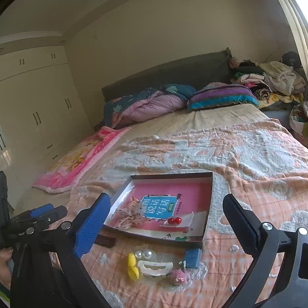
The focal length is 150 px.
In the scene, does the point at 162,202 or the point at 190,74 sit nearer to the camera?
the point at 162,202

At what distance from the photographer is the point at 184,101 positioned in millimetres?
1327

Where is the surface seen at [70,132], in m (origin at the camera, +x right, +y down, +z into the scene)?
(-1.599, -0.414, 2.451)

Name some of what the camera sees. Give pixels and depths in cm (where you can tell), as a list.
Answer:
- blue block (192, 257): 22.4 cm
- tray (206, 204)

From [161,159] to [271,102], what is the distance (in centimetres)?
141.1

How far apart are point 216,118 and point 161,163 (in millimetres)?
560

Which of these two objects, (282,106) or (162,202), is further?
(282,106)

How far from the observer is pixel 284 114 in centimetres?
103.7

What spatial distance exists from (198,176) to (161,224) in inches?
7.21

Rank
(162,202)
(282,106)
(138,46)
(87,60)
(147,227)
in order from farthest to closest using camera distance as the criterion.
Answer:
(87,60)
(138,46)
(282,106)
(162,202)
(147,227)

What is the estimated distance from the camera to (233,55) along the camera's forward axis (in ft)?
4.992

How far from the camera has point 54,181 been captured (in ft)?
2.807

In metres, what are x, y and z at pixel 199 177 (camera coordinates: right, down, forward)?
(0.139, 0.072, 0.425)

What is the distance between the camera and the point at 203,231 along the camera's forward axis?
266mm

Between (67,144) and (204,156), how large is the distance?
257.2cm

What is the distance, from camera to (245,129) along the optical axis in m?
0.622

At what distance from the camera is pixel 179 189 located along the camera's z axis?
0.440 m

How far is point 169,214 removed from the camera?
360 mm
